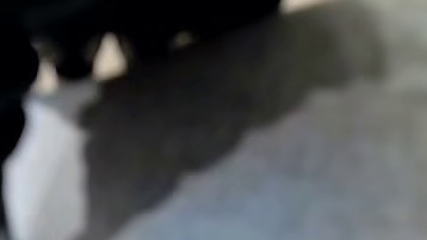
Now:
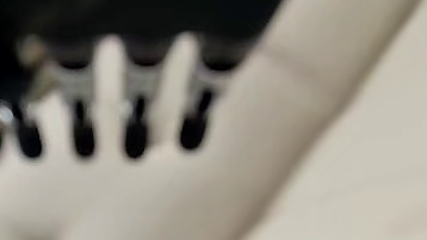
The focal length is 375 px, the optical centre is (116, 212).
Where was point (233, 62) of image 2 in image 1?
on the gripper
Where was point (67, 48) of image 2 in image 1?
on the gripper
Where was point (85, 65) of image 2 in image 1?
on the gripper
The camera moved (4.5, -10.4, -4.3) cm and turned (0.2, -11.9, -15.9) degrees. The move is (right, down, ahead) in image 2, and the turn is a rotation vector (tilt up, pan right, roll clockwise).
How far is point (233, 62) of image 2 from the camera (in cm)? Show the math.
Match in image 1: it moves with the camera, so can't triangulate
Depth by eye ≈ 10.4 cm
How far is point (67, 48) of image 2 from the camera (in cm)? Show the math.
Match in image 1: it moves with the camera, so can't triangulate
Depth by eye ≈ 8.6 cm
